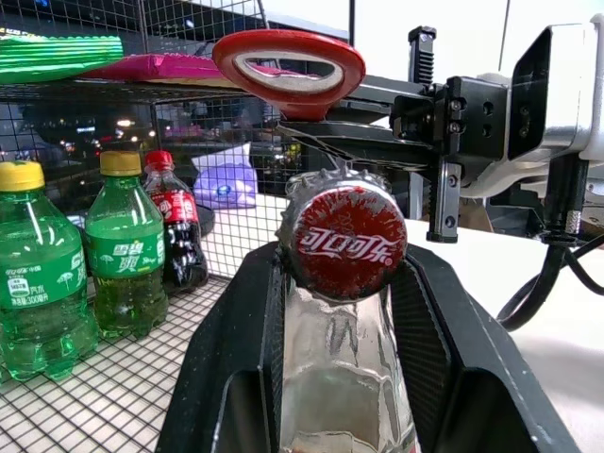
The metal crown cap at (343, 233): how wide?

27 mm

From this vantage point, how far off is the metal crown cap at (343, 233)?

79 mm

